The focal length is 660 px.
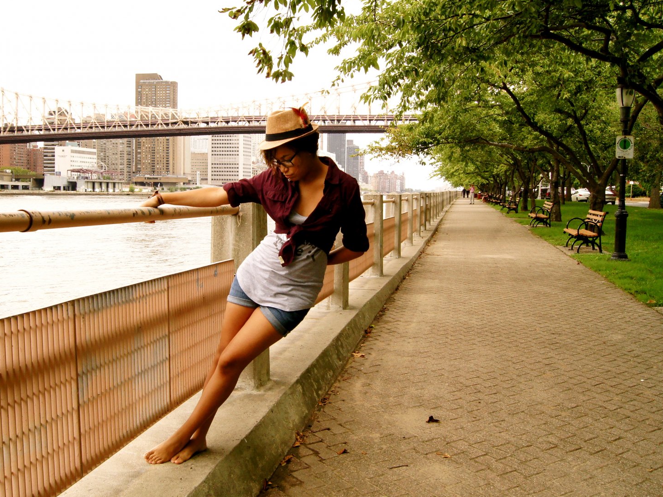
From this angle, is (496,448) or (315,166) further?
(496,448)

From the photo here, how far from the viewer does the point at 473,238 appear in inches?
789

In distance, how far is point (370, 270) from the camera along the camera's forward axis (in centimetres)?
975

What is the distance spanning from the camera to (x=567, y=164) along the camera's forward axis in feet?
74.9

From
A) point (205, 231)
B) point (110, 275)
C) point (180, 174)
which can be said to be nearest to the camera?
point (110, 275)

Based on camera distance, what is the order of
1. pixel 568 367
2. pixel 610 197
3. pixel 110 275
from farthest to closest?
1. pixel 610 197
2. pixel 110 275
3. pixel 568 367

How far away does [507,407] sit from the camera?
4.54 m

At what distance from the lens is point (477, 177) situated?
247 feet

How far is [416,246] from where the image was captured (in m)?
15.2

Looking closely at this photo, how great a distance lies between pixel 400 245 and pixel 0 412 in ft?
36.3

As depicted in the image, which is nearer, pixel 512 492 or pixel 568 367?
pixel 512 492

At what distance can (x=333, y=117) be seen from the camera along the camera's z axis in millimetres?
58511

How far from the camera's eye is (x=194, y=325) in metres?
3.16

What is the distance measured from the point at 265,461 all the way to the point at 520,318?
16.9 feet

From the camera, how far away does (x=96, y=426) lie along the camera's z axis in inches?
93.5

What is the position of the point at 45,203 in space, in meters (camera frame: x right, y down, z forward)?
(-6.63, -1.05, 14.98)

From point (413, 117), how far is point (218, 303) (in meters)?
38.4

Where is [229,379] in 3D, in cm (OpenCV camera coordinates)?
(-42, 54, 272)

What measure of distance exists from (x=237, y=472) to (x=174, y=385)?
0.48 metres

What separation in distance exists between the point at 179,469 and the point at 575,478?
2.00 m

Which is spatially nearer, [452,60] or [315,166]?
[315,166]

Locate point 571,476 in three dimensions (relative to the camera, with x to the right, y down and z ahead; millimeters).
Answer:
(1207, 1150, 3465)

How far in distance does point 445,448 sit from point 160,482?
5.84 ft
